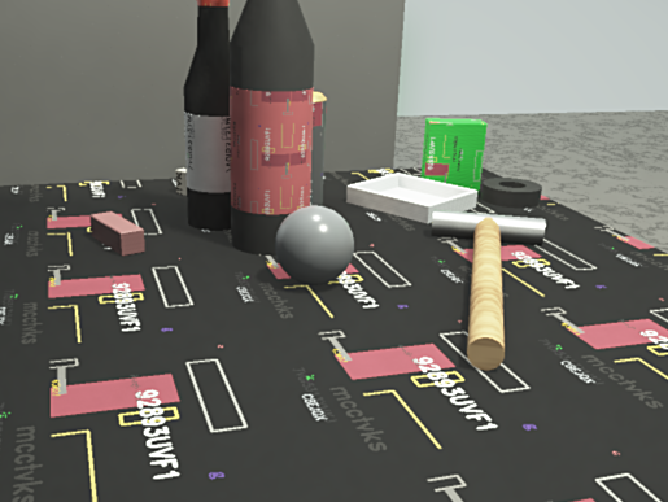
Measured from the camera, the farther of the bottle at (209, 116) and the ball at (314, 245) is the bottle.
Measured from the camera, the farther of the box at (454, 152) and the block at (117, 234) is the box.
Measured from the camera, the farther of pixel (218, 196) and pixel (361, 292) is pixel (218, 196).
